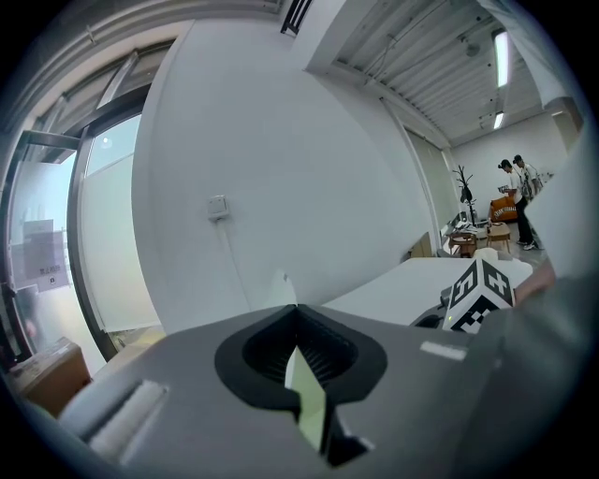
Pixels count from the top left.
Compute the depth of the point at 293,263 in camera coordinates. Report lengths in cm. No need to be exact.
61 cm.

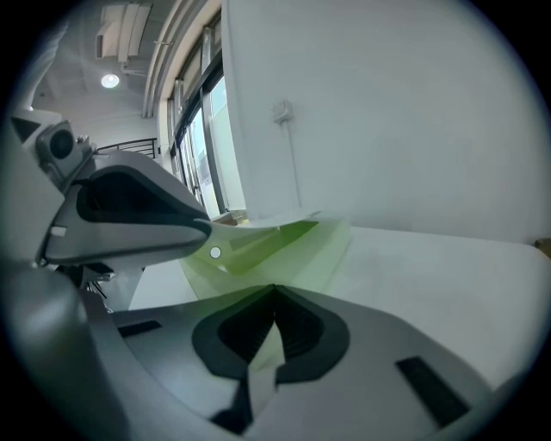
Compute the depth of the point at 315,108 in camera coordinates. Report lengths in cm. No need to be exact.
40 cm.

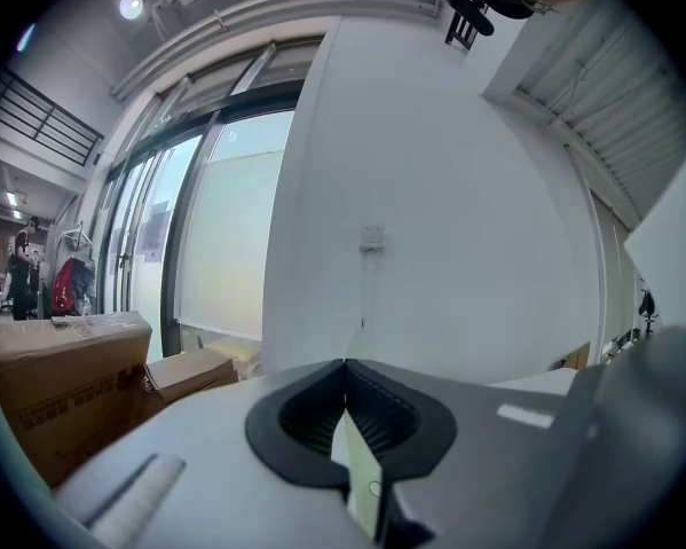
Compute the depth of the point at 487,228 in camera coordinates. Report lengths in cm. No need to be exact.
58 cm.

